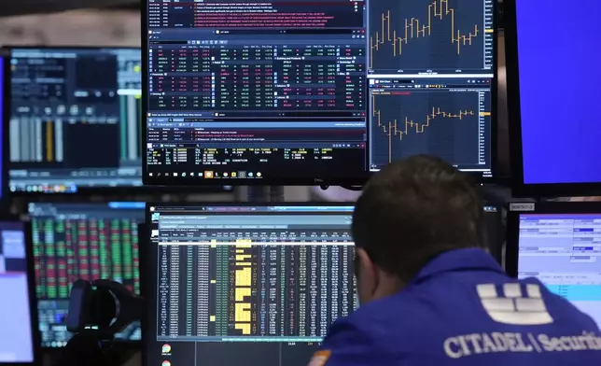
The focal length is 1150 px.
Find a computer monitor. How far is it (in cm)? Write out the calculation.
Pixel: (74, 119)
Edge pixels: (72, 192), (76, 49)
Size in pixels = √((76 - 72)² + (192 - 49)²) = 143 px
Physical size ≈ 31.0 cm
Distance from the camera = focal length · physical size / size in pixels = 1150 · 31.0 / 143 = 249.3 cm
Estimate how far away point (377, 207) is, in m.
1.485
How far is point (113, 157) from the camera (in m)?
2.490
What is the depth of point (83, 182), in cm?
247.7
